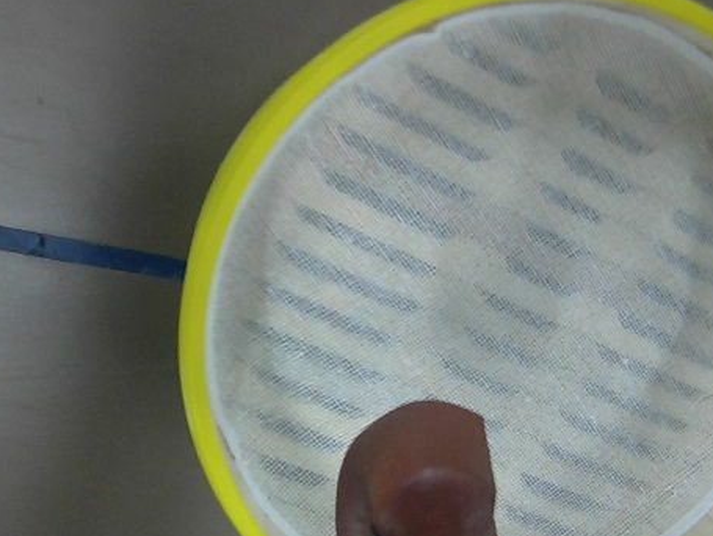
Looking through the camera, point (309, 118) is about 22.4 centimeters away.
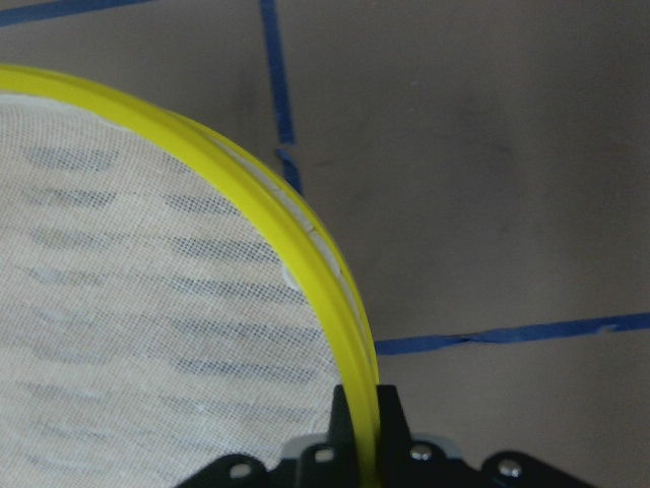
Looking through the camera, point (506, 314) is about 29.0 centimeters away.
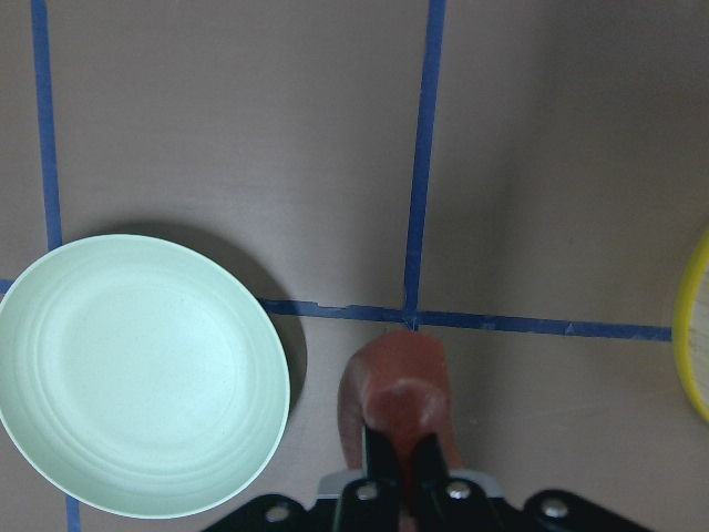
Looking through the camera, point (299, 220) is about 33.7 centimeters away.
